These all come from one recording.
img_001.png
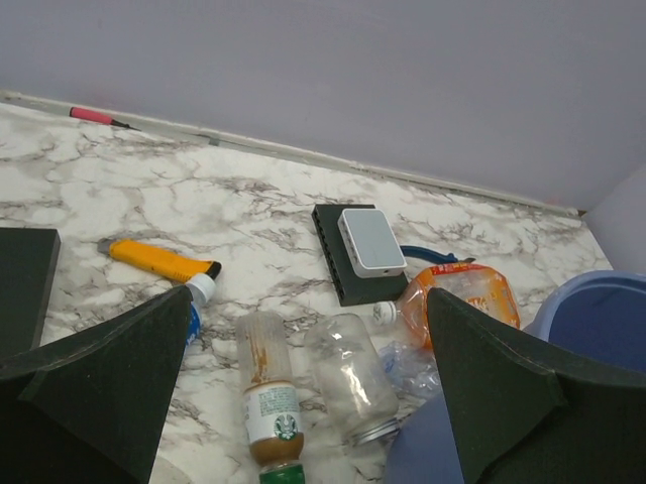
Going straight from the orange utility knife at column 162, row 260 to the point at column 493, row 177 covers 0.641 metres.
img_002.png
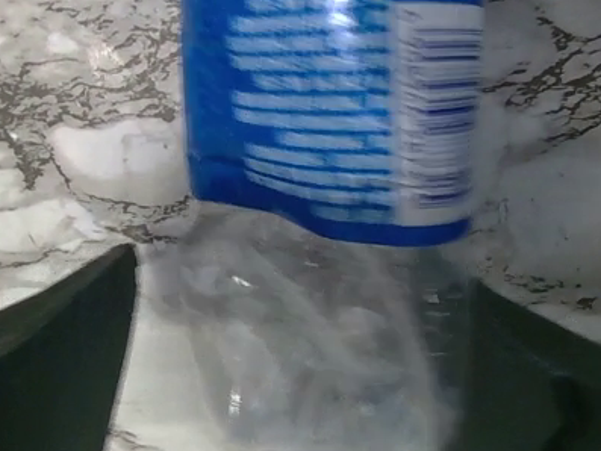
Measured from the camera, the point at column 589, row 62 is 0.139 metres away.
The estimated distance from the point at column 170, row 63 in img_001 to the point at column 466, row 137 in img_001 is 0.502 metres.
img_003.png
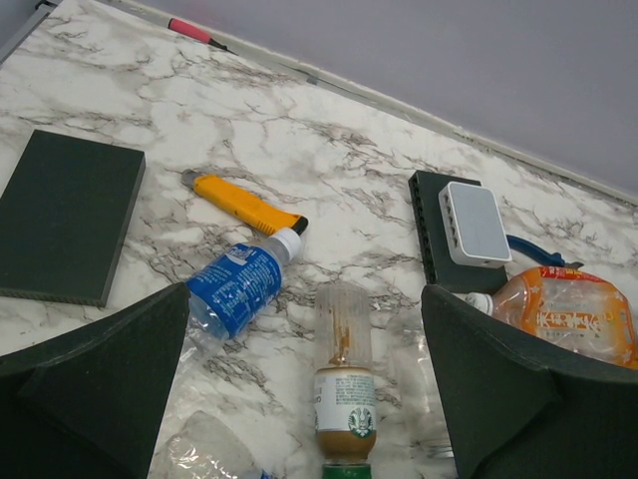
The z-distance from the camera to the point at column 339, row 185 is 0.488 metres.
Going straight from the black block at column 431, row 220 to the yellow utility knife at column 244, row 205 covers 0.224 metres.
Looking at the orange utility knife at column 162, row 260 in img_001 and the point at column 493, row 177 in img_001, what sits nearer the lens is the orange utility knife at column 162, row 260 in img_001.
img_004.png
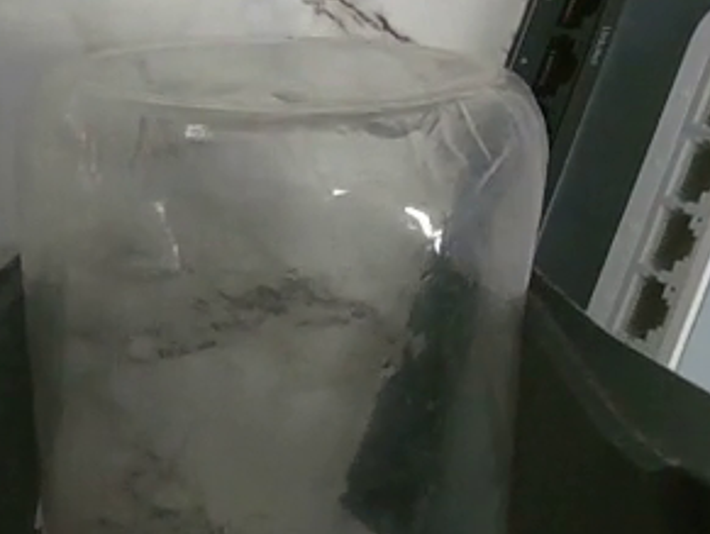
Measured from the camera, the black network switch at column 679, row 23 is 0.193 metres away.
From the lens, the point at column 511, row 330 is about 0.125 metres away.
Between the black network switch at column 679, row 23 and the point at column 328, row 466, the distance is 0.120 metres.
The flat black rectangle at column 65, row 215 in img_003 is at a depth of 0.343 metres.
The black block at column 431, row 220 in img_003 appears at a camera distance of 0.476 metres.
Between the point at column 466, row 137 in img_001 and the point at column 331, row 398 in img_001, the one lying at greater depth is the point at column 466, row 137 in img_001.
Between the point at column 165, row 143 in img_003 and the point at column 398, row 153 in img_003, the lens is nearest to the point at column 165, row 143 in img_003.
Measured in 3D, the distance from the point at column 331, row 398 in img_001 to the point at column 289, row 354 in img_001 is 0.080 metres.
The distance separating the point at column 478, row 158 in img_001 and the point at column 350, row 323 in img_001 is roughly 0.482 metres.
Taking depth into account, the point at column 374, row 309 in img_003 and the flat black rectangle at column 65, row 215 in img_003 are 0.311 metres apart.
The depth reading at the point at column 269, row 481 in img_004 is 0.133 metres.
